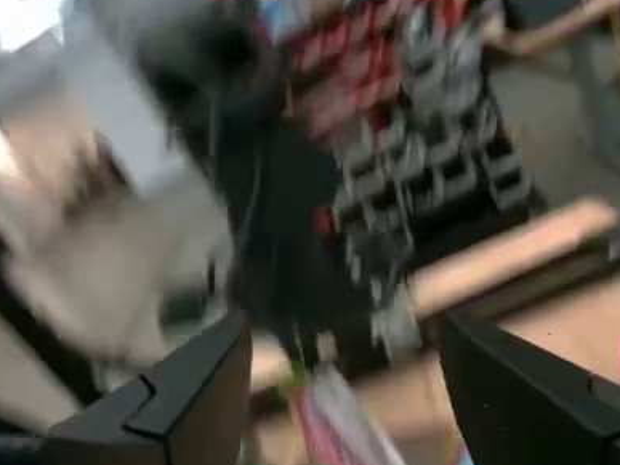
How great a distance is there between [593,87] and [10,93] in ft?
14.868

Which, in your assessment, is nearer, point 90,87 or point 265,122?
point 265,122

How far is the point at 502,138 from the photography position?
7.156ft

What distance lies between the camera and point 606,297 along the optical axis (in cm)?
61.3

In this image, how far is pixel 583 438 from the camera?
6.1 centimetres

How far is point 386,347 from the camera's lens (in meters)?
0.698

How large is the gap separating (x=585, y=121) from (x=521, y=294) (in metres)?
2.677

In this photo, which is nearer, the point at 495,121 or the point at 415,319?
the point at 415,319

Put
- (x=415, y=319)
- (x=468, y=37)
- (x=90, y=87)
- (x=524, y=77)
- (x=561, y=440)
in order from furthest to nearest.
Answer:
1. (x=90, y=87)
2. (x=524, y=77)
3. (x=468, y=37)
4. (x=415, y=319)
5. (x=561, y=440)

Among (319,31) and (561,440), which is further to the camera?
(319,31)

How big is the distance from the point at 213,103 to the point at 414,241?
6.976ft

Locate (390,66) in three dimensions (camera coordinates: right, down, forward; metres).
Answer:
(0.320, -0.665, 2.100)

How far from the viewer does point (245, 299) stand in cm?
35.6

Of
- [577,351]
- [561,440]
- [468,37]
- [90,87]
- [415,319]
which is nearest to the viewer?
[561,440]

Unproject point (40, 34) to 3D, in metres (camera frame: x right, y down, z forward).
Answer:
(-2.380, -1.747, 4.496)

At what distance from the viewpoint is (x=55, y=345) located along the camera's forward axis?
660 millimetres

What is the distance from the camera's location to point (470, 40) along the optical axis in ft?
6.693

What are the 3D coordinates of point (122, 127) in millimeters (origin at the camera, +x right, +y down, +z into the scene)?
(-1792, -1000, 4892)

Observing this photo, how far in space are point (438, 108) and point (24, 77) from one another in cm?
398.8

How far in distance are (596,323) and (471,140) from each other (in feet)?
5.570

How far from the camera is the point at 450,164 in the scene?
2.216 m

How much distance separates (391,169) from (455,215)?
0.359 m

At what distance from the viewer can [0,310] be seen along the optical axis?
0.633 metres
